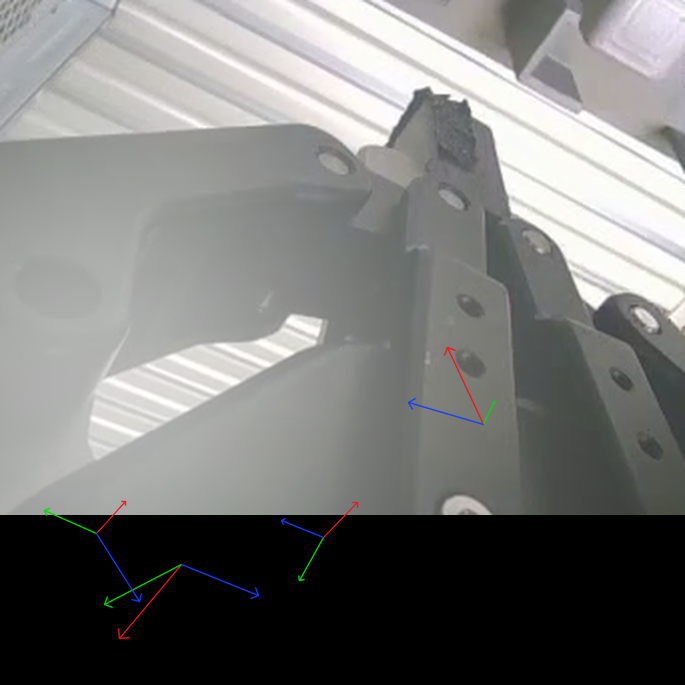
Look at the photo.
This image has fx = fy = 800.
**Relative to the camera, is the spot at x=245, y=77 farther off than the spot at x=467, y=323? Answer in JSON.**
{"value": true}

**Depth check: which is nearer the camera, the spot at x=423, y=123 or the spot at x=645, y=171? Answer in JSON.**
{"value": "spot at x=423, y=123"}

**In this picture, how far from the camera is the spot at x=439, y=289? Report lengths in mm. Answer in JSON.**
{"value_mm": 91}

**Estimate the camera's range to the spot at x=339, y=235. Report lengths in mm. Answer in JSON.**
{"value_mm": 108}

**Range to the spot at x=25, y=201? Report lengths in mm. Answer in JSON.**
{"value_mm": 78}

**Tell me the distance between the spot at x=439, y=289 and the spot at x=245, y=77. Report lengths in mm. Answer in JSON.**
{"value_mm": 307}

